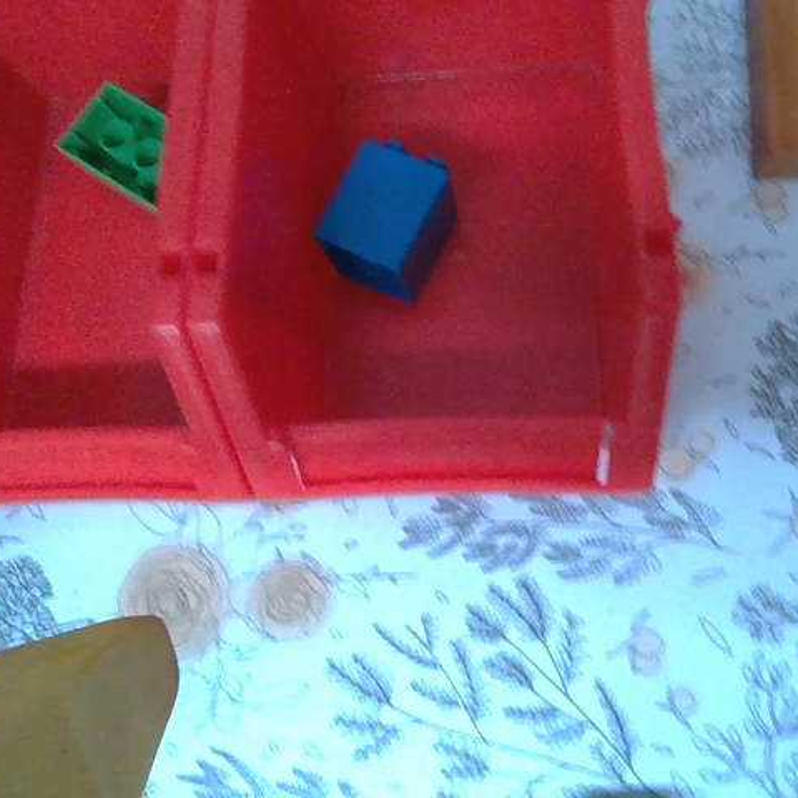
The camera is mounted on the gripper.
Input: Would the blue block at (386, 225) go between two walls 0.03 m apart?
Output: no
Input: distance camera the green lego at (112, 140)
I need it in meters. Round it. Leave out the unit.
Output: 0.24
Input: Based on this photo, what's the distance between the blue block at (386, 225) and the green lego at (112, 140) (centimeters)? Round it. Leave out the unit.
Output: 12
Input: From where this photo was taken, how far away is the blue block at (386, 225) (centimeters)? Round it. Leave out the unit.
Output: 21
